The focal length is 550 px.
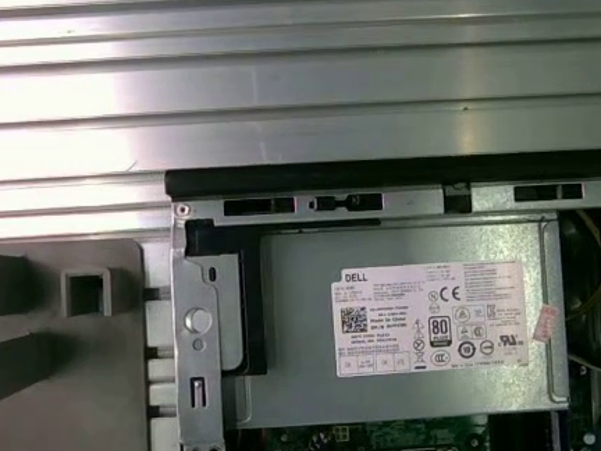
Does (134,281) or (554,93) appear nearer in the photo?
(134,281)

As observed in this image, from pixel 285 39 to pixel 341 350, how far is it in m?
0.248

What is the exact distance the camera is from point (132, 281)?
0.362m

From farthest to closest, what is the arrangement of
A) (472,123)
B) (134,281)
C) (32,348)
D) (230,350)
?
1. (472,123)
2. (134,281)
3. (32,348)
4. (230,350)

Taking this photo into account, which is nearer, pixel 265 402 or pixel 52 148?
pixel 265 402

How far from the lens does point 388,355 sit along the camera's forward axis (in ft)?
0.715

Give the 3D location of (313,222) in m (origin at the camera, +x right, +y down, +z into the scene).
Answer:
(0.005, -0.001, 0.212)

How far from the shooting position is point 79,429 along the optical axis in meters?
0.351

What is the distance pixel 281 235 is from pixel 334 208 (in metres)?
0.024

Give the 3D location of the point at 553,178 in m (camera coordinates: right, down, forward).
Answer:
(0.097, -0.018, 0.220)

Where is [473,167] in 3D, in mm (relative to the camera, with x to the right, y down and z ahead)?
(65, -22, 214)

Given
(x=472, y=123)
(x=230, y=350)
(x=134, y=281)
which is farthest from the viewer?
(x=472, y=123)

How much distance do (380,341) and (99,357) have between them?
22.0cm

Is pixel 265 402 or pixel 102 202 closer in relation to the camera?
pixel 265 402

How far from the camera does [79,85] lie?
0.376 meters

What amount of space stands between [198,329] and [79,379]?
0.198m

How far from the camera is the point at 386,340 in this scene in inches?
8.60

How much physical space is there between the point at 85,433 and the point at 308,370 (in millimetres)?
215

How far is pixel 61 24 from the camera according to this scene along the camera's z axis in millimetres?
378

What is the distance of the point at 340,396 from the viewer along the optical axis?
0.215 m

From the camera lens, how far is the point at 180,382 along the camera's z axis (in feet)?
0.651

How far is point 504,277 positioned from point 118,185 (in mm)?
258

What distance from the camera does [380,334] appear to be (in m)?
0.218
